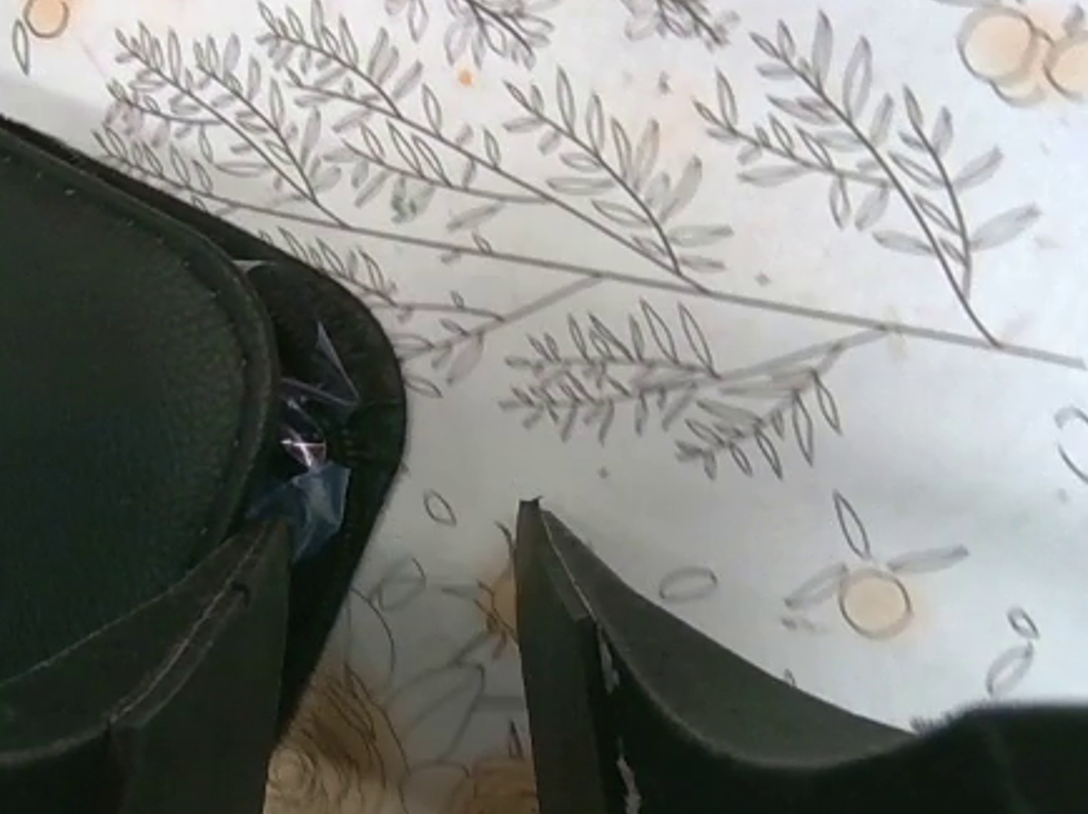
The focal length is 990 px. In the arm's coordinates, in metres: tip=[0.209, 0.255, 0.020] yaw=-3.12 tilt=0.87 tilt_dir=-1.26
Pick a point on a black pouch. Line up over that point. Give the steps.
Black pouch: at (86, 462)
Spot straight below the gripper: (422, 526)
Offset right in the image ≈ -0.042 m
Offset up in the image ≈ 0.012 m
Image right, in the arm's axes = (cos(yaw), sin(yaw)) = (cos(-3.12), sin(-3.12)) = (-1.000, -0.022)
Image up, in the arm's axes = (-sin(yaw), cos(yaw)) = (0.022, -1.000)
Move = offset right · image right + offset up · image up = -0.042 · (-1.000, -0.022) + 0.012 · (0.022, -1.000) = (0.042, -0.011) m
New position = tip + move = (0.209, 0.255) + (0.042, -0.011) = (0.251, 0.244) m
Distance to move = √(0.042² + (-0.011)²) = 0.043 m
Lined up to begin with (within 0.02 m)? 0.043 ≥ 0.02, so no
